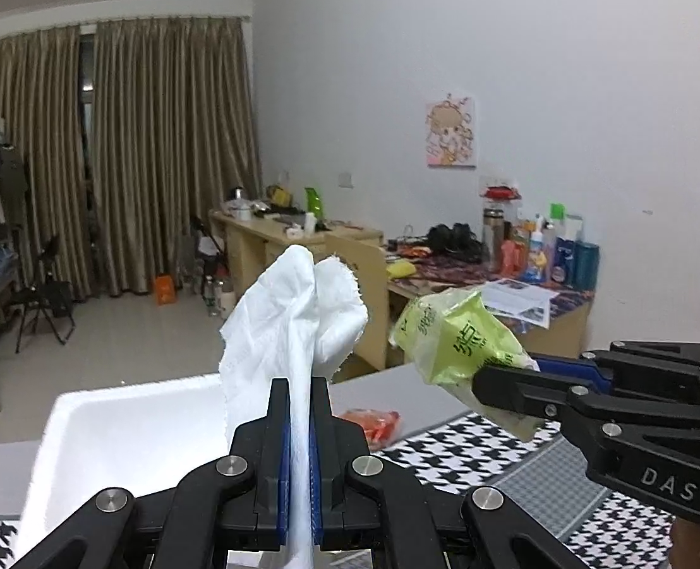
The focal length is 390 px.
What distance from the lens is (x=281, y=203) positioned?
3.014 metres

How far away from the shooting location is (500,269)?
1304mm

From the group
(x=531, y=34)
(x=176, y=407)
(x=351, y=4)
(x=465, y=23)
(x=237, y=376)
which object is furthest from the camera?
(x=351, y=4)

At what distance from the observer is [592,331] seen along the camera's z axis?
3.814 ft

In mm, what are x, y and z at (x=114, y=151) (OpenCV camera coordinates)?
(-2119, -1243, 2948)

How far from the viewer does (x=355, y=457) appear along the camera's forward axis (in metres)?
0.085

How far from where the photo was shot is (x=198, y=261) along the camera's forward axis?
10.470 feet

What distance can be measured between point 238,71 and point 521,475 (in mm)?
4009

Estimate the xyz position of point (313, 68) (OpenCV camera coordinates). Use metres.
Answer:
(-0.223, -1.560, 2.498)

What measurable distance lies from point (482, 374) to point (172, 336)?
2662 mm

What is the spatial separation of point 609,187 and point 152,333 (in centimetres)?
277.6

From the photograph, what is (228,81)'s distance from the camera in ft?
10.981

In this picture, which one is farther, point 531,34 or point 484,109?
point 484,109

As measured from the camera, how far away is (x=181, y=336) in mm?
2477

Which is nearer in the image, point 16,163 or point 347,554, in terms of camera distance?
point 347,554

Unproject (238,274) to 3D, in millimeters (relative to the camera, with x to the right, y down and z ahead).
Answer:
(-812, -75, 2767)

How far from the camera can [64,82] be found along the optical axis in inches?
98.03

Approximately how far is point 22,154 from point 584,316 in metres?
4.125

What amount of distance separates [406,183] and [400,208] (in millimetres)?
139

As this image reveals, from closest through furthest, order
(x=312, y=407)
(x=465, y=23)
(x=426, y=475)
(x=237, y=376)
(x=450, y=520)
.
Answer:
(x=450, y=520)
(x=312, y=407)
(x=237, y=376)
(x=426, y=475)
(x=465, y=23)

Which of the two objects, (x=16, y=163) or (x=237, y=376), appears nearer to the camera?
(x=237, y=376)

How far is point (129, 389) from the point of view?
269 millimetres

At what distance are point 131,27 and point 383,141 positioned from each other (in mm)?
2855
